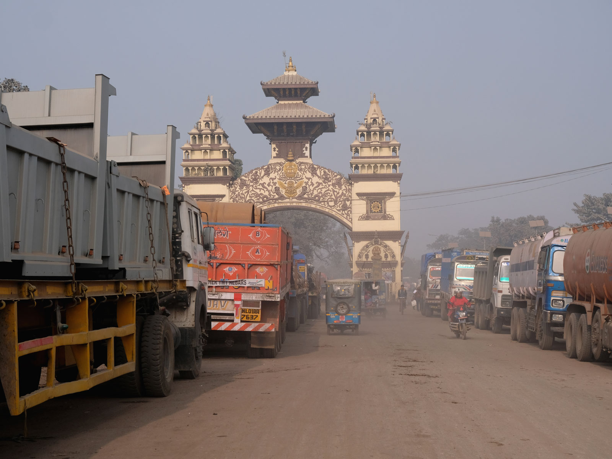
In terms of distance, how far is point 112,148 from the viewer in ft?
36.4

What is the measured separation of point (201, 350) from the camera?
1203 cm

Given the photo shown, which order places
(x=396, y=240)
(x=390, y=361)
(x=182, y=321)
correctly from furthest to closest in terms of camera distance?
(x=396, y=240) → (x=390, y=361) → (x=182, y=321)

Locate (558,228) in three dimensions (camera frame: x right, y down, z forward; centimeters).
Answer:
(703, -2, 1932)

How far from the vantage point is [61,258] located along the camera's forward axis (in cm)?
665

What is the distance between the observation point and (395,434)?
7173 millimetres

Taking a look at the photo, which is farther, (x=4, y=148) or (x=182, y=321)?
(x=182, y=321)

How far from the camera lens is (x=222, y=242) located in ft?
51.0

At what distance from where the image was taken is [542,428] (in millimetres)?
7585

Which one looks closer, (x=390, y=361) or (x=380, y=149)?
(x=390, y=361)

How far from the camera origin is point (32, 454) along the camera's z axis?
622cm

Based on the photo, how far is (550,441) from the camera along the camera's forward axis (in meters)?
6.90

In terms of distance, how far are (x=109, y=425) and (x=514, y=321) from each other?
18.1 meters

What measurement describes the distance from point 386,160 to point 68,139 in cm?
5006

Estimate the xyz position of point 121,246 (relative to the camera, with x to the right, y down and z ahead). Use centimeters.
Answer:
(-232, 22, 860)

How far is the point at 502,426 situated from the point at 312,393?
3.21 meters

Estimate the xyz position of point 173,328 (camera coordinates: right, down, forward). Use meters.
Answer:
(-2.07, 1.54, 10.65)

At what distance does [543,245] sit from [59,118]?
15553 mm

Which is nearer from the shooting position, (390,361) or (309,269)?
(390,361)

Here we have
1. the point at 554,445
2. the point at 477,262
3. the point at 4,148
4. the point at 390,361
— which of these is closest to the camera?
the point at 4,148

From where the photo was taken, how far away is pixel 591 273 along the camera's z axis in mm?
15175

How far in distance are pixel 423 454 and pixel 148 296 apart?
483cm

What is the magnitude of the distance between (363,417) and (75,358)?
3.35 m
